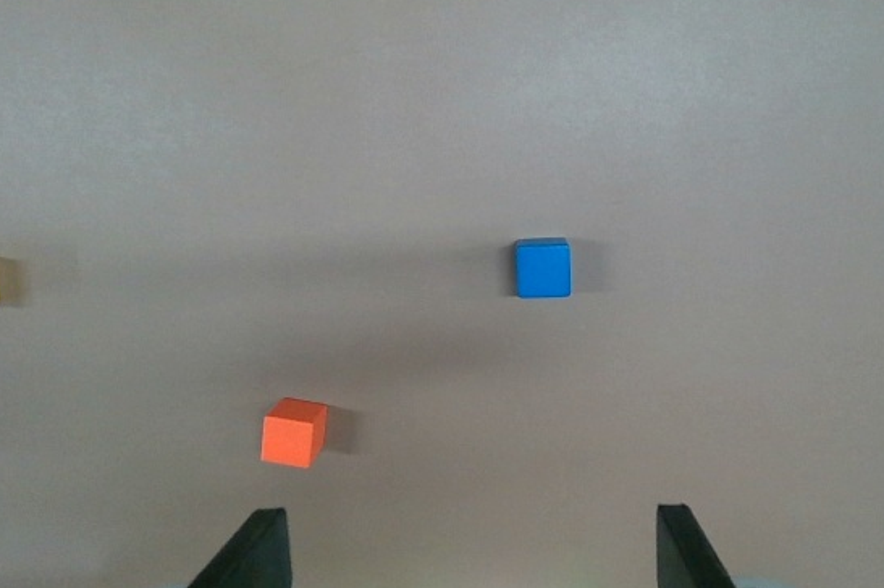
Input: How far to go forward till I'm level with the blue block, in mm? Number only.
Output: 422
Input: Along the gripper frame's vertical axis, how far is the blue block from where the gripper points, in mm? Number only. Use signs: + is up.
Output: 40
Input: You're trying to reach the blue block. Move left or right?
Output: right
